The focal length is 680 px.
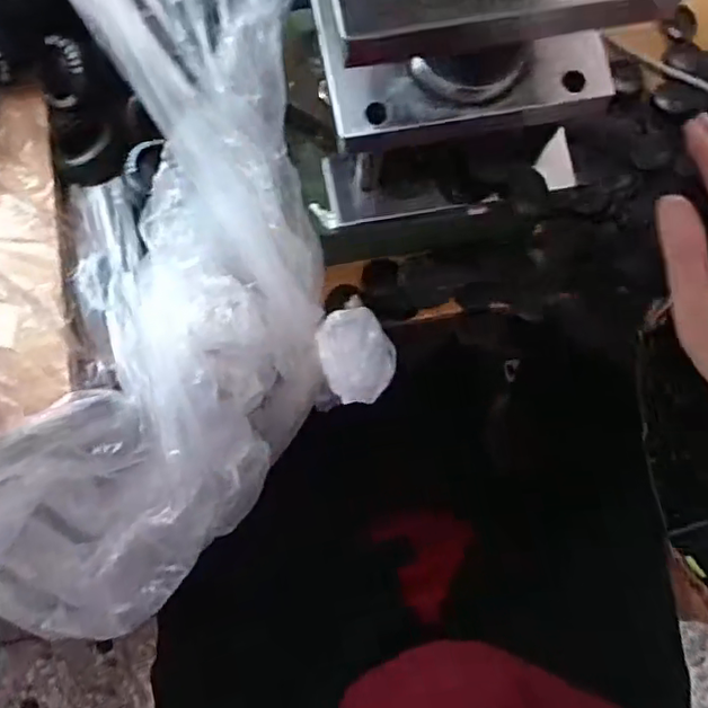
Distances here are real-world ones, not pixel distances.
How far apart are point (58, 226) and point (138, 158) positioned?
2.78 inches

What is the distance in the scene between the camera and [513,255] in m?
0.48

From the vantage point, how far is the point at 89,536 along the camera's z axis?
42.8cm

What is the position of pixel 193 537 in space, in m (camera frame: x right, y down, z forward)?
(-0.102, 0.117, 0.432)

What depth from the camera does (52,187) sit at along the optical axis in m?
0.43

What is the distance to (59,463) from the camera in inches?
15.88

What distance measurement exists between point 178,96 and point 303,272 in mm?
118

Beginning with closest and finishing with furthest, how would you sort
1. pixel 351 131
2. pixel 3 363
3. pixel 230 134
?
pixel 351 131
pixel 230 134
pixel 3 363

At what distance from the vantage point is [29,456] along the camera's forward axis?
1.290 ft

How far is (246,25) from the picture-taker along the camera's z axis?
0.38 metres

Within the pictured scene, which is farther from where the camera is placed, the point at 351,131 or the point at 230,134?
the point at 230,134

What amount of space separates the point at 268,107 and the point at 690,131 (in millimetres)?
227

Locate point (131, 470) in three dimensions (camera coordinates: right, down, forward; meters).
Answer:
(-0.138, 0.072, 0.421)

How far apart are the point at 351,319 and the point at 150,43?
0.18 metres

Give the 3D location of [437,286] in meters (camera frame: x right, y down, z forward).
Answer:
(0.058, -0.046, 0.471)

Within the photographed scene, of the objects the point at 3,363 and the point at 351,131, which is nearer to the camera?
the point at 351,131

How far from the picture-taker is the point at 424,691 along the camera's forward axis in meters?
0.50

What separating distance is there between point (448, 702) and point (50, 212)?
0.44 meters

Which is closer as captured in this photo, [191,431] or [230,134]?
[230,134]

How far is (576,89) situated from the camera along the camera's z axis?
34.2 centimetres

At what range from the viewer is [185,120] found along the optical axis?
36.6cm

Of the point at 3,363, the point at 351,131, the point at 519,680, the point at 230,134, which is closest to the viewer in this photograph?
the point at 351,131

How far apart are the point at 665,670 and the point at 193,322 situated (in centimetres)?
50.1
